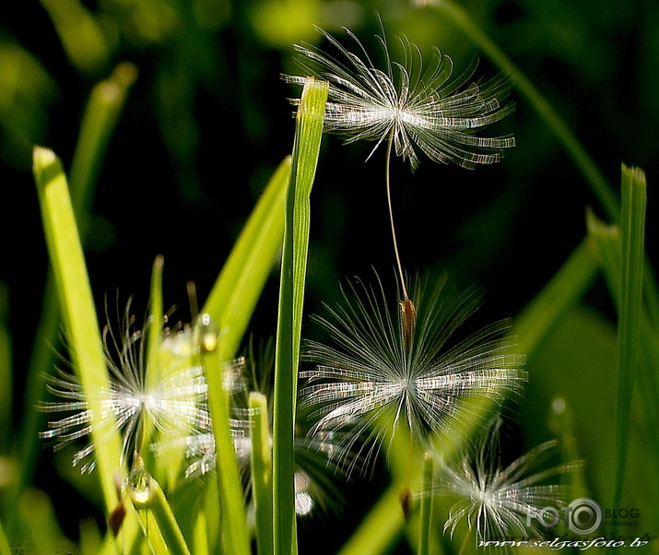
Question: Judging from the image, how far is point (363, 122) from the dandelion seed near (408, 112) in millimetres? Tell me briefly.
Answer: Measured in 3D, the distance from point (363, 122) to the dandelion seed near (408, 112) is 5 mm.

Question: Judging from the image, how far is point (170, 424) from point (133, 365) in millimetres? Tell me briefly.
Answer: Measured in 3D, the distance from point (170, 424) to point (133, 365) is 6 mm.

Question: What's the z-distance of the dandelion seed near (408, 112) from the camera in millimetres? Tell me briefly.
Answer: The estimated depth of the dandelion seed near (408, 112) from the camera is 67 mm.

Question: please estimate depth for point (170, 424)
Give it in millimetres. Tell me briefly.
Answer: Seen from the camera, point (170, 424) lies at a depth of 68 mm.

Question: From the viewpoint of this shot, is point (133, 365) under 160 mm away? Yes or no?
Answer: yes

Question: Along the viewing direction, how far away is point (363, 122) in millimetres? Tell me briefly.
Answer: The z-distance from the camera to point (363, 122) is 63 mm.

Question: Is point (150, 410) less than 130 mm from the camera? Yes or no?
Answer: yes

